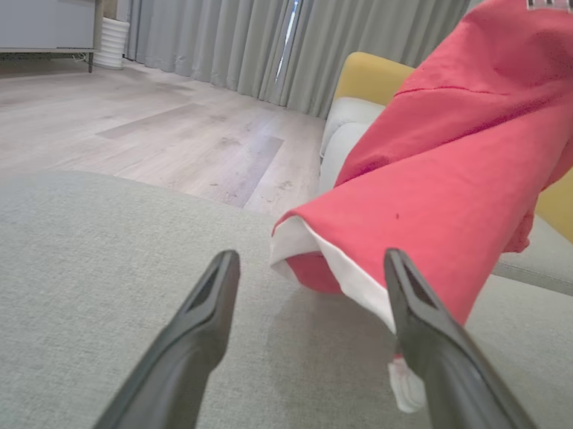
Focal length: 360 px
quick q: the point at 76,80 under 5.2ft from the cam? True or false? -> False.
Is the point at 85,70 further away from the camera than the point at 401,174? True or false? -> True.
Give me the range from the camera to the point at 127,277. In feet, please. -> Approx. 0.9ft.
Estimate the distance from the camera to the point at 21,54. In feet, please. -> Approx. 8.2ft.
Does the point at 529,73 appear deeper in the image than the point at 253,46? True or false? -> False.
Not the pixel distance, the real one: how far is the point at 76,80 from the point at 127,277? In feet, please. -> Approx. 8.4ft.
